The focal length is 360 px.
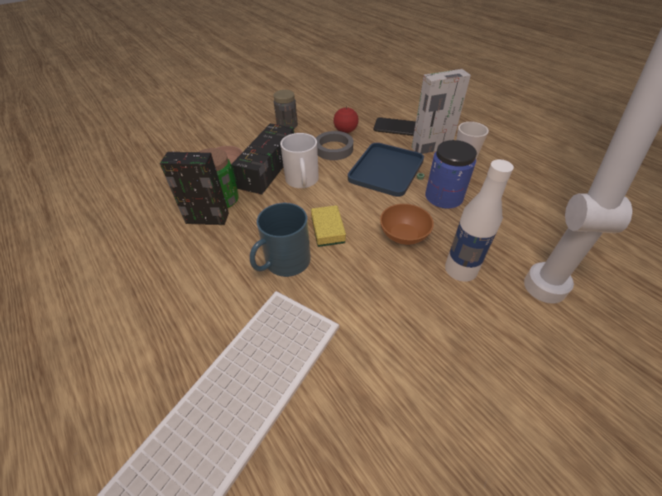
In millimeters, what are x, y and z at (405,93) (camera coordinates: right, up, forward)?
(241, 502, 1179)

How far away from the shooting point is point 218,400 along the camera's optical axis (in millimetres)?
508

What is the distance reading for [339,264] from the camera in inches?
27.36

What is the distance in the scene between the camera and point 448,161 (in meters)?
0.714

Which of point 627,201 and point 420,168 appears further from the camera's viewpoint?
point 420,168

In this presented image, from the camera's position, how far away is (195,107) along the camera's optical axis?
3.732 ft

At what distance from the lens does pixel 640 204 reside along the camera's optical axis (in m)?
0.798

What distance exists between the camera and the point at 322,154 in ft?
3.042

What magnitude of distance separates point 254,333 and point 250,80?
1009mm

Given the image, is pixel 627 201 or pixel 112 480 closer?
pixel 112 480

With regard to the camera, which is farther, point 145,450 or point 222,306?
point 222,306

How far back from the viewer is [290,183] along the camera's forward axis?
0.853m

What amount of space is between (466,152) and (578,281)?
1.036 feet

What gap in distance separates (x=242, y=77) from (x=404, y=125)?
25.00 inches

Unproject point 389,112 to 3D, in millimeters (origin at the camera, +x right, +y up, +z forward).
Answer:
(177, 413, 1098)

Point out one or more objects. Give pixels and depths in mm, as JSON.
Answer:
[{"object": "bowl", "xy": [406, 223], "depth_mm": 761}, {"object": "bottle", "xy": [478, 225], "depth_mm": 563}, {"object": "box", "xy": [261, 159], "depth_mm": 815}, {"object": "jar", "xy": [285, 108], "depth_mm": 976}]

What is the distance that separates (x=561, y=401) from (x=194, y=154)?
72.6 centimetres

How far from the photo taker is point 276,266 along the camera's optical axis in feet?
2.158
